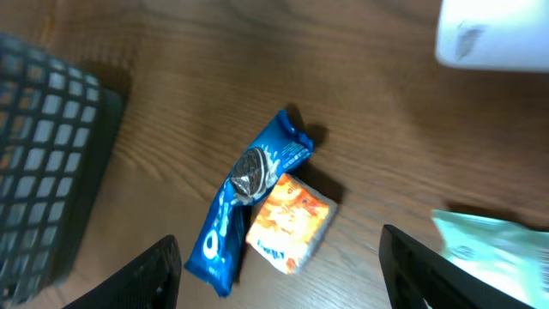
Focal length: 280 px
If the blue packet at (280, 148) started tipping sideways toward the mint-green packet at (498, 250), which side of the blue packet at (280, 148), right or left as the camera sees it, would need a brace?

Right

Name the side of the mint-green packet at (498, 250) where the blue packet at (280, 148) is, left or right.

Left

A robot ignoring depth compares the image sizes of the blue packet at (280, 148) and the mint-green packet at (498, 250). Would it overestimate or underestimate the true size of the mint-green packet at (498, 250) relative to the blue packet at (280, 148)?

Overestimate

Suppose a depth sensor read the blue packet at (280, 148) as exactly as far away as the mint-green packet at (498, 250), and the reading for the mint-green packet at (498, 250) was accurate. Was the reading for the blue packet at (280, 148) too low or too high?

Too low

